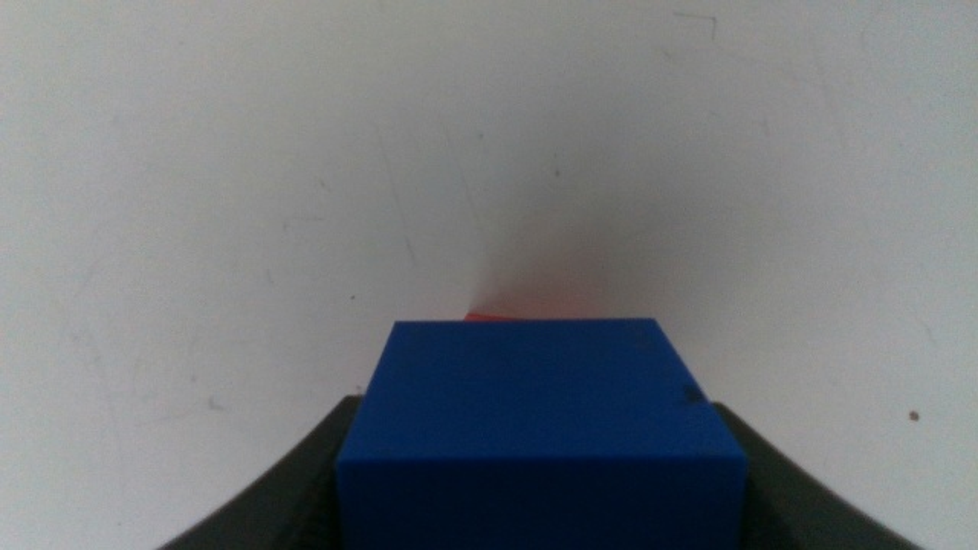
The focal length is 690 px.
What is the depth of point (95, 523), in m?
0.23
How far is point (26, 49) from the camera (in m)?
0.23
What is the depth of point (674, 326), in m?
0.24
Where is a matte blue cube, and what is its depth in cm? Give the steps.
Pixel: (541, 440)
Edges: (349, 434), (731, 434)
Apparent span = 731 − 349 = 382 px
True span ≈ 5.7 cm
Distance from the camera = focal length × true span / apparent span = 690 × 5.7 / 382 = 10.3 cm
